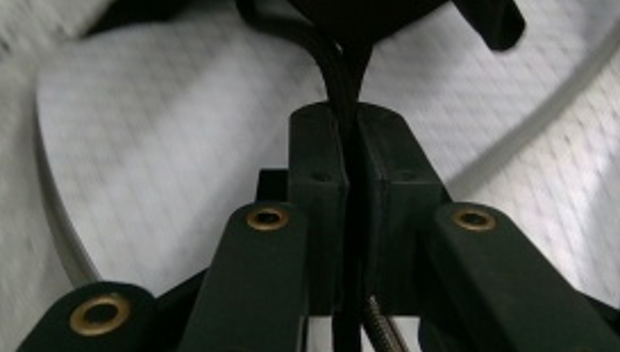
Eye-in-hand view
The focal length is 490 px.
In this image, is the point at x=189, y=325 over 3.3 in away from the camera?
No
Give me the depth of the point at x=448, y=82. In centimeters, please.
14.5 cm
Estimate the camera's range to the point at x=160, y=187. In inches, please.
5.3 in
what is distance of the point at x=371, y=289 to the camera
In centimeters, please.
8.5 cm
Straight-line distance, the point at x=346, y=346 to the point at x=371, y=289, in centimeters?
1.4 cm
